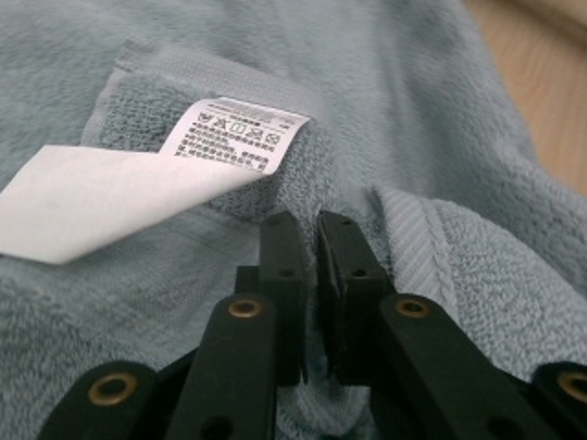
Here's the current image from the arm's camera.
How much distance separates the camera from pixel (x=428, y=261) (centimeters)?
Roughly 10.8 centimeters from the viewpoint.

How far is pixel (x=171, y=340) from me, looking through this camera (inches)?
The camera is 3.6 inches from pixel (x=171, y=340).

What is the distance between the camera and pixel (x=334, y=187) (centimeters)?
Roughly 13.2 centimeters.

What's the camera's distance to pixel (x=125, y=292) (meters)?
Estimated at 0.093 meters.

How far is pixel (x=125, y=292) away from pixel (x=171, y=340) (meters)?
Close to 0.016 meters.

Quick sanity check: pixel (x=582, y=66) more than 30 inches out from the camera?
no

